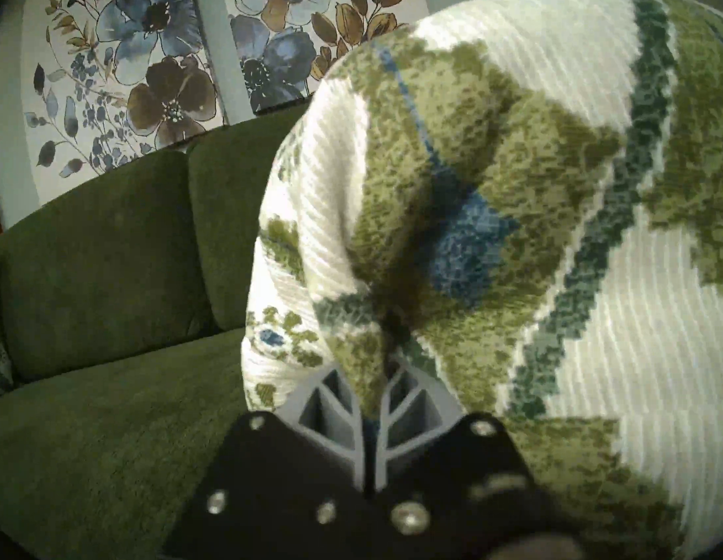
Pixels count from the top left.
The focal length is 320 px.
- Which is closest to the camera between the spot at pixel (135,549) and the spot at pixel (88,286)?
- the spot at pixel (135,549)
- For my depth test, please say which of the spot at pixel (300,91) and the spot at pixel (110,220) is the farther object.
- Looks like the spot at pixel (300,91).
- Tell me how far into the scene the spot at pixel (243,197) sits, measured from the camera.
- Roughly 24.9 inches from the viewpoint.
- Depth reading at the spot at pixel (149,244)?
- The camera is 24.6 inches from the spot at pixel (149,244).
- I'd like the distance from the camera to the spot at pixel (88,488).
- 7.6 inches or so.
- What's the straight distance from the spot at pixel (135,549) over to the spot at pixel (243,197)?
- Approximately 23.5 inches.
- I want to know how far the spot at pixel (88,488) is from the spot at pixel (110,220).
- Best guess: 24.2 inches.
